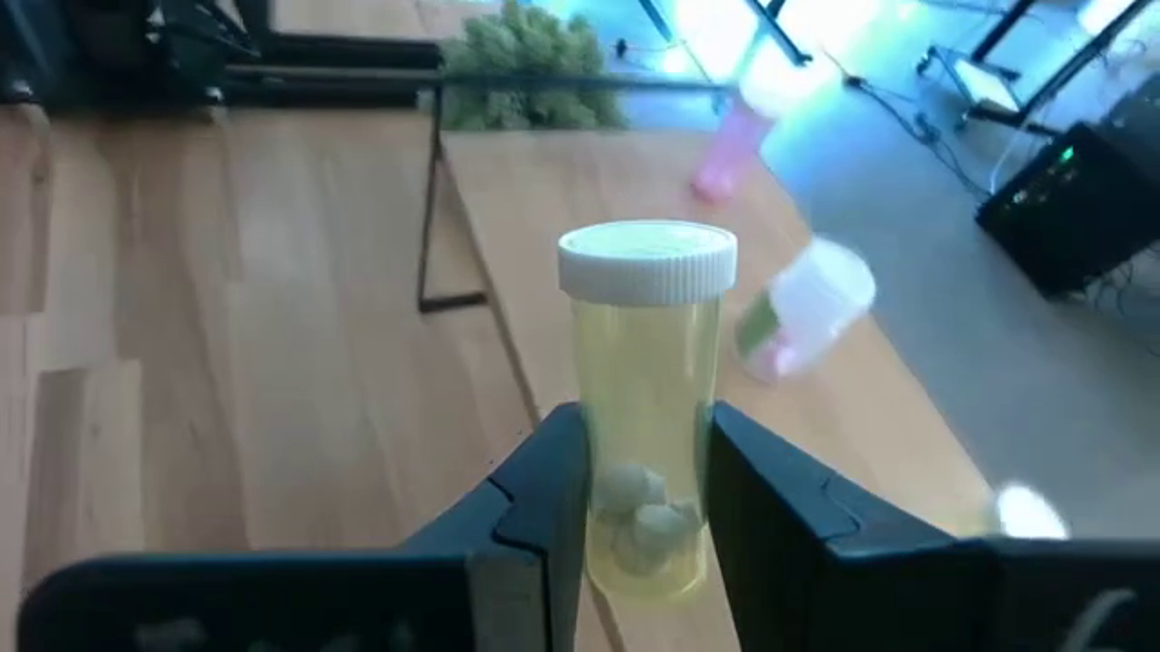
Would you mind estimating how wide the pink bottle seen at column 747, row 124 is? (Unit: mm) Digits only.

24

Check the length of the pink bottle seen at column 747, row 124. (Unit: mm) Digits only.

59

